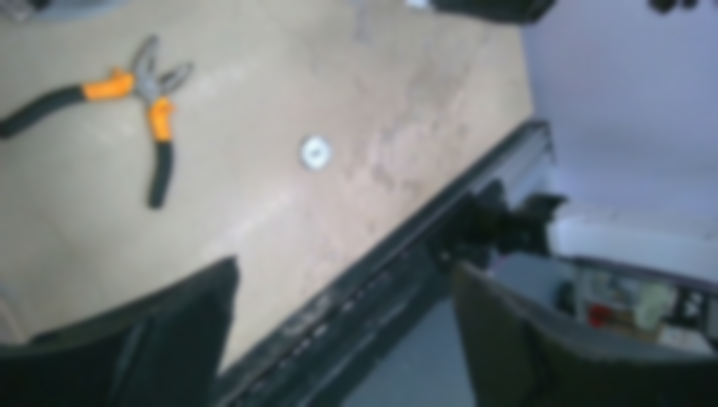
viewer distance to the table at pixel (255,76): 365 mm.
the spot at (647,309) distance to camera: 804 mm.
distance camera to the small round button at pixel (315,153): 415 mm.
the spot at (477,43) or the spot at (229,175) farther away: The spot at (477,43).
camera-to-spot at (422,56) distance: 505 mm.
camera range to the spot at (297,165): 406 mm.
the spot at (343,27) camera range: 421 mm.
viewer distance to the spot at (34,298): 278 mm.
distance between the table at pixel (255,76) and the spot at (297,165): 101 mm.
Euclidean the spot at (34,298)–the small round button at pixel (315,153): 275 mm.
